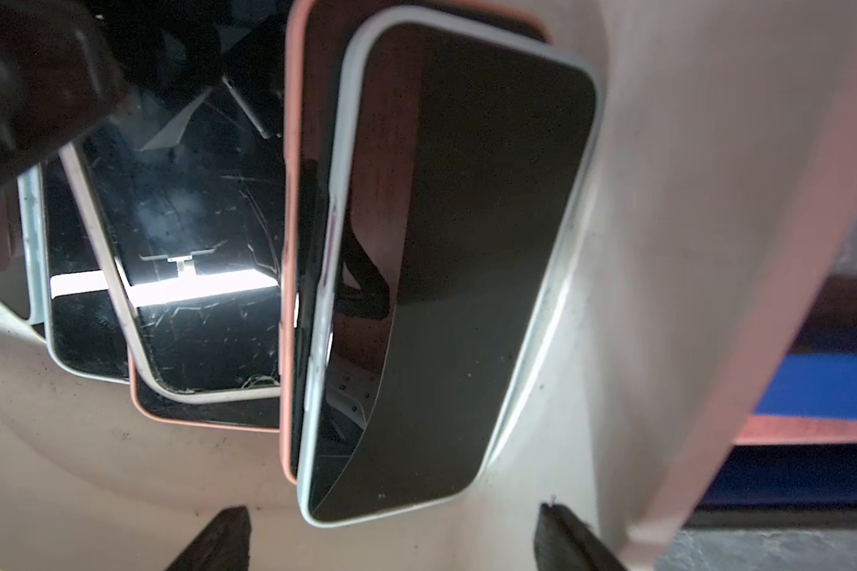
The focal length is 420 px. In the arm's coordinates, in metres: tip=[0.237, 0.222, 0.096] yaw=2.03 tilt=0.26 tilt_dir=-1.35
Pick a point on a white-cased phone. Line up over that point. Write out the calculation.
White-cased phone: pixel (476, 252)
Spot straight below the gripper: (432, 382)
Error right in the image ≈ 0.011 m
Error up in the image ≈ 0.045 m
Image right, in the arm's axes = (cos(yaw), sin(yaw)) = (cos(2.03), sin(2.03)) = (-0.443, 0.896)
Image up, in the arm's axes = (-sin(yaw), cos(yaw)) = (-0.896, -0.443)
Move = error right × image right + error up × image up = 0.011 × (-0.443, 0.896) + 0.045 × (-0.896, -0.443) = (-0.045, -0.010) m
New position = tip + move = (0.237, 0.222) + (-0.045, -0.010) = (0.192, 0.212) m
Length of the move = √((-0.045)² + (-0.010)²) = 0.046 m
Lined up already (within 0.02 m)? 0.046 ≥ 0.02, so no
